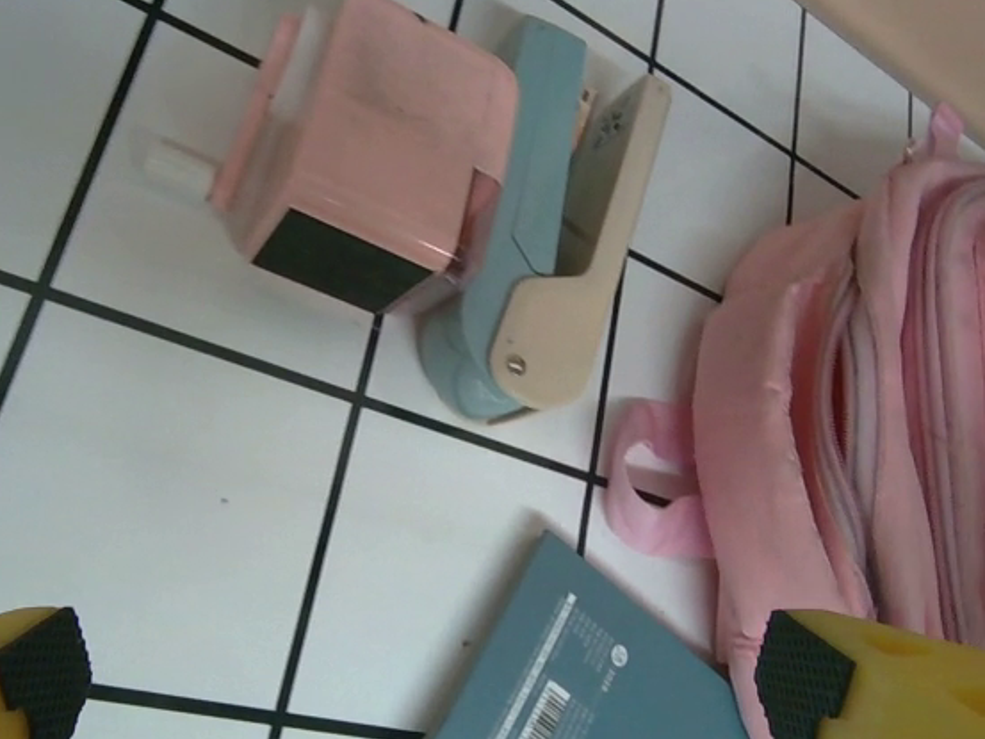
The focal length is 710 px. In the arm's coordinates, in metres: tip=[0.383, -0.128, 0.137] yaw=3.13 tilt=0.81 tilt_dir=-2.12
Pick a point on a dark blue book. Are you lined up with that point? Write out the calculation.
Dark blue book: pixel (586, 707)
Going straight down, the gripper lands at: (212, 587)
Error right in the image ≈ 0.124 m
Error up in the image ≈ -0.043 m
Image right, in the arm's axes = (cos(yaw), sin(yaw)) = (cos(3.13), sin(3.13)) = (-1.000, 0.012)
Image up, in the arm's axes = (-sin(yaw), cos(yaw)) = (-0.012, -1.000)
Move = error right × image right + error up × image up = 0.124 × (-1.000, 0.012) + (-0.043) × (-0.012, -1.000) = (-0.123, 0.044) m
Target = tip + move = (0.383, -0.128) + (-0.123, 0.044) = (0.260, -0.084) m
Distance to move = √((-0.123)² + 0.044²) = 0.131 m
Lined up (within 0.02 m)? 0.131 ≥ 0.02, so no
